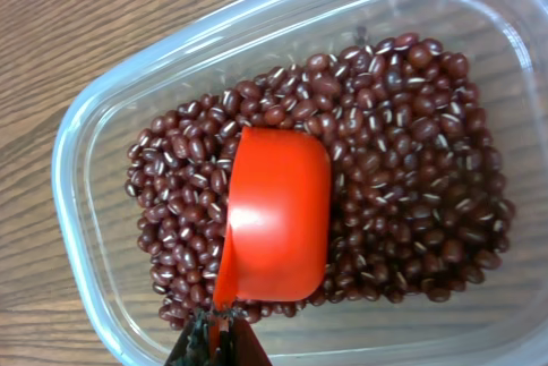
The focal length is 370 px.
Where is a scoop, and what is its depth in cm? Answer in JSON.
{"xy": [280, 187], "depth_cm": 11.1}
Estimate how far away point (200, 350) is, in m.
0.07
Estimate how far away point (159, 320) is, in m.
0.22
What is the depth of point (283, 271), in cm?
11.4
